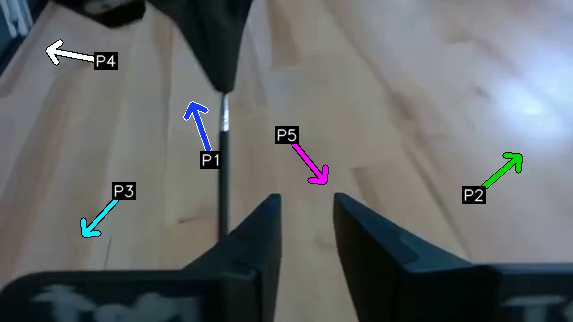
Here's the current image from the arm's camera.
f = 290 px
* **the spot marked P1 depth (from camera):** 10.2 in.
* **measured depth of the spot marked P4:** 13.3 in.
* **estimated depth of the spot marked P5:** 7.8 in.
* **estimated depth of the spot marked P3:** 7.5 in.
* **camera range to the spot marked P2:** 7.7 in.
